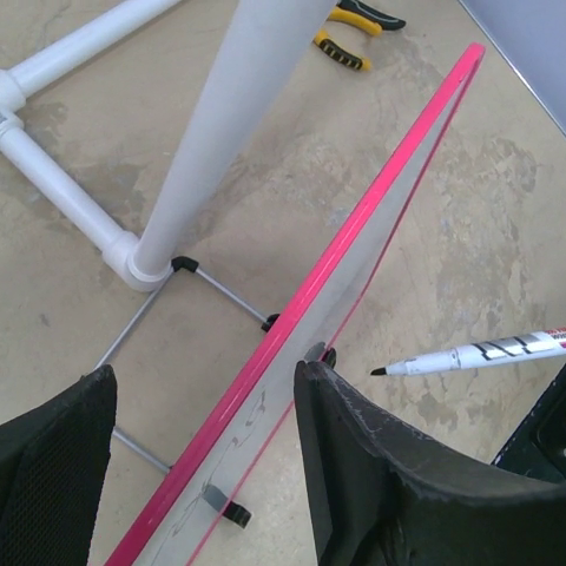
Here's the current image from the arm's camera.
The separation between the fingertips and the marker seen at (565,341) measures 139 mm.
